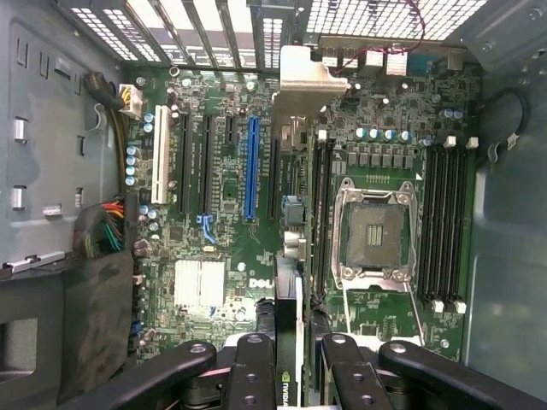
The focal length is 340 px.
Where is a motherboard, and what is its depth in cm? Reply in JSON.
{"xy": [231, 192], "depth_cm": 30.9}
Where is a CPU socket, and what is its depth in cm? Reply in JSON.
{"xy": [374, 221], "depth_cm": 30.8}
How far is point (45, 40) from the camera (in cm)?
20.4
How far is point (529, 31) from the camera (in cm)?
21.0
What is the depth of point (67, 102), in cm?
22.9
